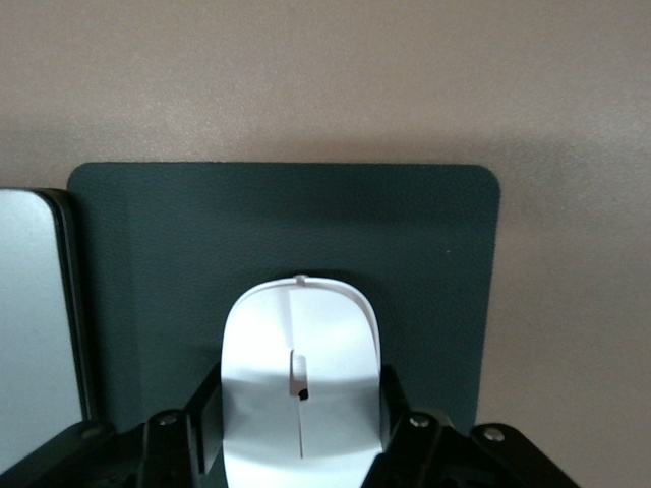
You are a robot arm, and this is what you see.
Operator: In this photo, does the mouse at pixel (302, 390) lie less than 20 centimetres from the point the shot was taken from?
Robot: yes
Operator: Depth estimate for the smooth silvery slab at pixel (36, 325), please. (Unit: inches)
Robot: Somewhere near 5.7 inches.
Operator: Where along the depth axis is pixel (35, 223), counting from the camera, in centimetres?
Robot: It's roughly 13.7 centimetres from the lens.
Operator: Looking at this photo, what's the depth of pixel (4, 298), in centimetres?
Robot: The camera is 14.4 centimetres from pixel (4, 298).
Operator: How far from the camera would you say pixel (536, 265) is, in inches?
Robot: 6.0 inches from the camera.
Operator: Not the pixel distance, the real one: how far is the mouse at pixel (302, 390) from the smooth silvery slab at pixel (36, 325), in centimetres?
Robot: It comes to 10.3 centimetres.
